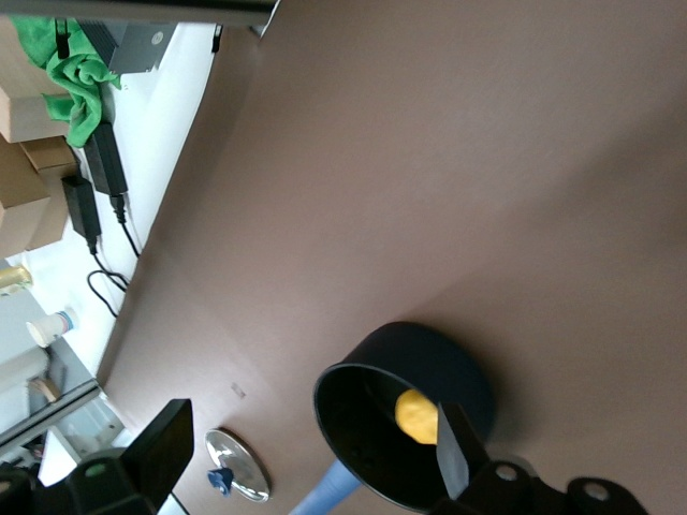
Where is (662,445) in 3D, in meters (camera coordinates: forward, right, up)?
(0.319, 0.245, -0.145)

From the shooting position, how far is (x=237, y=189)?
1.623 feet

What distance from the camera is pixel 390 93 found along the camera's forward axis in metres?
0.339

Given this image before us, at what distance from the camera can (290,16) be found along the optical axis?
36.5cm

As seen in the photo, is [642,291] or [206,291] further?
[206,291]

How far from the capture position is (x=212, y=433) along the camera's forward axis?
818 millimetres

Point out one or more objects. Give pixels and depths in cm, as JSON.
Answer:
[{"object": "lid", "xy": [238, 465], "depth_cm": 80.0}, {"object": "potato", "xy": [417, 416], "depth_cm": 41.7}, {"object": "pot", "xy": [365, 429], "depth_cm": 46.7}]

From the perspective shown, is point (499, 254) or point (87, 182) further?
point (87, 182)

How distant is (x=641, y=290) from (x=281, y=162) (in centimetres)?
33.6

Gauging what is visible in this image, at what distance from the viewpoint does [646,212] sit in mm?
269

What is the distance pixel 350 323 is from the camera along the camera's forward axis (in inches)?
18.56

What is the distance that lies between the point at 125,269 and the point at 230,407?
0.319m

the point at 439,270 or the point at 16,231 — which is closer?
the point at 439,270

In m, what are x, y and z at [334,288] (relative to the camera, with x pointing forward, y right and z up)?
(0.465, -0.013, -0.032)

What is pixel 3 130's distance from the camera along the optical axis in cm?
59.6

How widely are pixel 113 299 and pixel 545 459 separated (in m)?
0.827

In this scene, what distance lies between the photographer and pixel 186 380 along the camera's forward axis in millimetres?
798

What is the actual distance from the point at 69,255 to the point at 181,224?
488 millimetres
